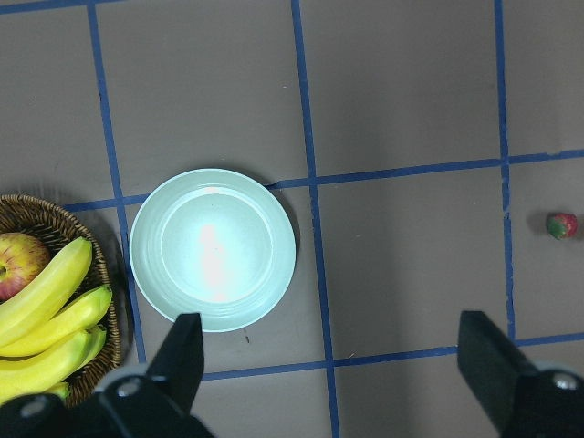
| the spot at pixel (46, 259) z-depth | 49 cm |
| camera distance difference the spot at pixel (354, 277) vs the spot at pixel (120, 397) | 45 cm |
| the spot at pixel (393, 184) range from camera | 53 cm |
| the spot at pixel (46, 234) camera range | 51 cm |
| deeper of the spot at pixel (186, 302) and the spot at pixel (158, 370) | the spot at pixel (186, 302) |
